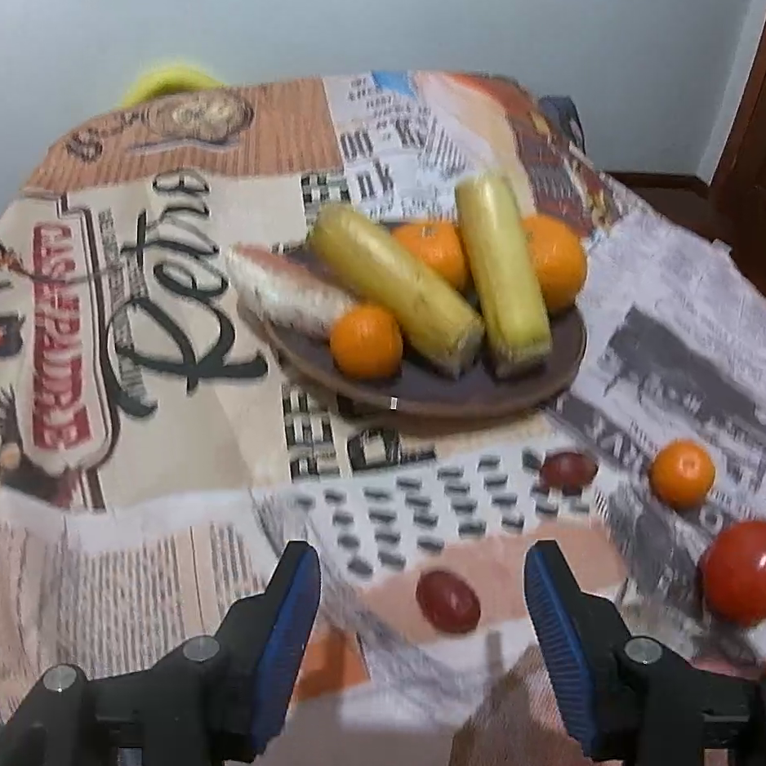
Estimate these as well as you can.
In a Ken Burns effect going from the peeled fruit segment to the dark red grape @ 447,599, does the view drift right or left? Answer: right
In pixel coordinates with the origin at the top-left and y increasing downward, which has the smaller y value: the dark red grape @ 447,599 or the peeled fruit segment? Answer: the peeled fruit segment
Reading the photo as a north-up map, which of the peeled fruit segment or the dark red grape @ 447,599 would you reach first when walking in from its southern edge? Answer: the dark red grape
